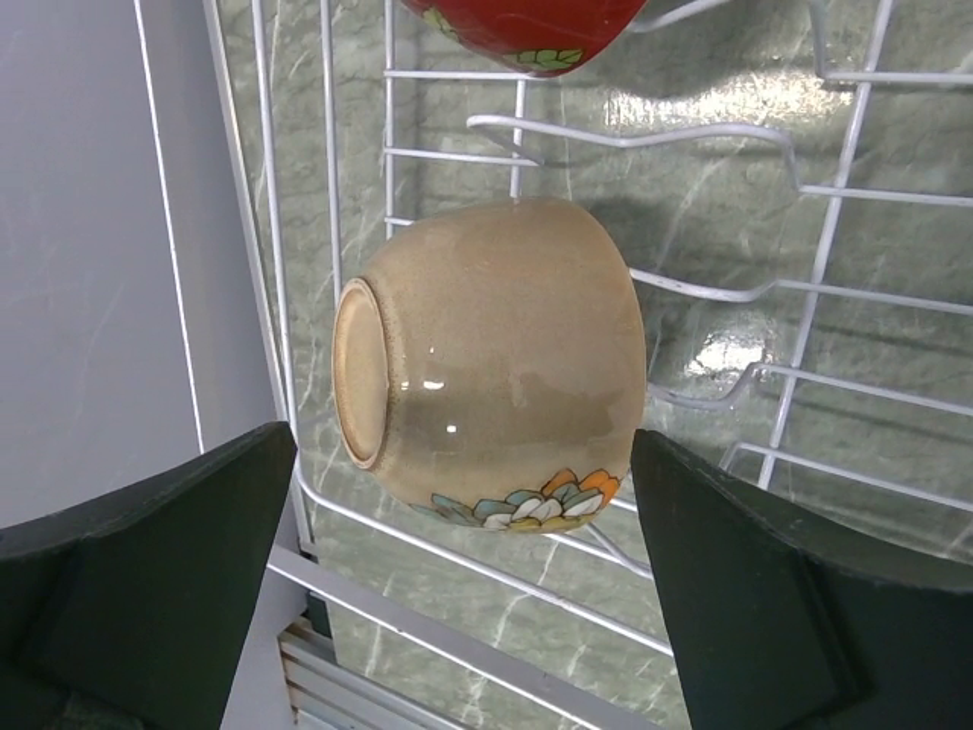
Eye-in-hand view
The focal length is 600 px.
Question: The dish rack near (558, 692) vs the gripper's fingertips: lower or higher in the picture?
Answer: The dish rack near (558, 692) is lower in the picture.

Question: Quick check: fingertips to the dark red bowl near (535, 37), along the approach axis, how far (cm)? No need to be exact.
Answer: Still 7 cm.

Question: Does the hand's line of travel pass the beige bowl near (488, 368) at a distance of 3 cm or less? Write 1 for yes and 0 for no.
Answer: 1

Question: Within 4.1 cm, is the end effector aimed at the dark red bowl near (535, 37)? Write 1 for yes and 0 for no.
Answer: 0

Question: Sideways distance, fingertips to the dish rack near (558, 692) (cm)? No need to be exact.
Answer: Around 3 cm right.

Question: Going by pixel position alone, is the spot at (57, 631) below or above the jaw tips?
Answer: The spot at (57, 631) appears below the jaw tips in the image.

